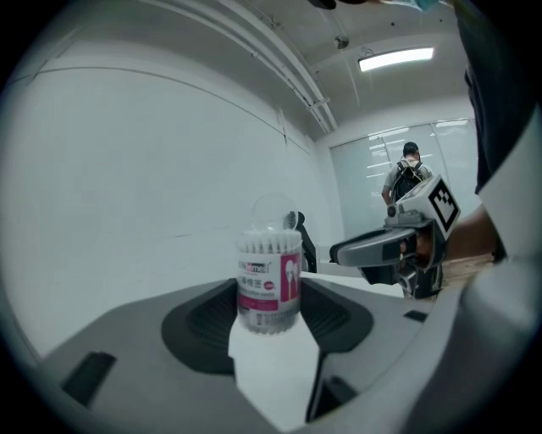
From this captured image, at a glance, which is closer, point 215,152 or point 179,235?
point 179,235

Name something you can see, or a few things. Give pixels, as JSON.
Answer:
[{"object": "person", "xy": [408, 174]}, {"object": "clear cotton swab container", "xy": [269, 272]}, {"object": "clear domed lid", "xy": [273, 213]}]

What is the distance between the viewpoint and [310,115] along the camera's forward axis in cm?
251.5

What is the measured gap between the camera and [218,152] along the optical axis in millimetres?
783

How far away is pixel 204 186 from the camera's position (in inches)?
27.27

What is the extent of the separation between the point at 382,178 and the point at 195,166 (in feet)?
9.471

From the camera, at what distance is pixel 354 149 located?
2.142m

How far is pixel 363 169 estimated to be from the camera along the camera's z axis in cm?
209.3

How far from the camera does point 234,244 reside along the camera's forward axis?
2.635 feet

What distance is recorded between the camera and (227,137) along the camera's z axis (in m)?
0.846

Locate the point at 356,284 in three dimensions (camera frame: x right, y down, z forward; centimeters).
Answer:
(36.8, 29.0, 45.1)

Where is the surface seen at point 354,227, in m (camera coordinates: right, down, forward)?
(1.690, 0.216, 2.296)

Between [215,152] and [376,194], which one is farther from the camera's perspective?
[376,194]

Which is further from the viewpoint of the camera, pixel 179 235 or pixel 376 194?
pixel 376 194

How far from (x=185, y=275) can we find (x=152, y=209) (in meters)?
0.361

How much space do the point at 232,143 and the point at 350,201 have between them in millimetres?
2381

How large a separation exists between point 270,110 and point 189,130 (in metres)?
1.256

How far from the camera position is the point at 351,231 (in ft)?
7.662
